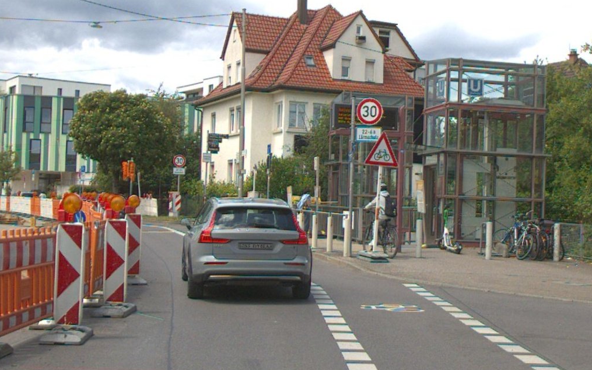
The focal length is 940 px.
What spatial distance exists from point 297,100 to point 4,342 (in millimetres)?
45947

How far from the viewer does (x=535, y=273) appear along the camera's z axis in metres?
19.5

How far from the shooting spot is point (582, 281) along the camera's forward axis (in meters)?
18.6

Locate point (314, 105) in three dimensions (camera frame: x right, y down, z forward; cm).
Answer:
(108, -442, 5534)

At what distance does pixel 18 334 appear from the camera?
10.0m

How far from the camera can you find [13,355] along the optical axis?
8.73 m

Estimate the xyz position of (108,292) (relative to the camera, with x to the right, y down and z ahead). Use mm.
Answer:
(-2382, 1299, 12037)

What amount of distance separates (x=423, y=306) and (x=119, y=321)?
14.7 feet

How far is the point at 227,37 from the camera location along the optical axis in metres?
61.4

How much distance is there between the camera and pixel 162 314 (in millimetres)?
12233

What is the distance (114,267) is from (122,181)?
55004mm

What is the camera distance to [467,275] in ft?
61.1

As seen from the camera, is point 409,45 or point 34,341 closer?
point 34,341

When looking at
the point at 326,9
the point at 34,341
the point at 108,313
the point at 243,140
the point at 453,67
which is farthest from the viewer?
the point at 326,9

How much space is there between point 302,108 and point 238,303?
42.0 m

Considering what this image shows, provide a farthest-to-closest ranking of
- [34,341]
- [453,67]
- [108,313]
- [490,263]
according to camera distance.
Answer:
[453,67], [490,263], [108,313], [34,341]

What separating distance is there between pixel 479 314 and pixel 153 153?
147ft

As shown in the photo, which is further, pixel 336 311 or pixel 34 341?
pixel 336 311

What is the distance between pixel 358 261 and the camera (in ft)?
68.0

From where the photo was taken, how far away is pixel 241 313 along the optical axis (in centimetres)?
1250

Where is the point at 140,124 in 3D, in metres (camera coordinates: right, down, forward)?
(-9.15, -3.41, 55.69)

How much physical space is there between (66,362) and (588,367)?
4.88 meters

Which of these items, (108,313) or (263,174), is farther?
(263,174)
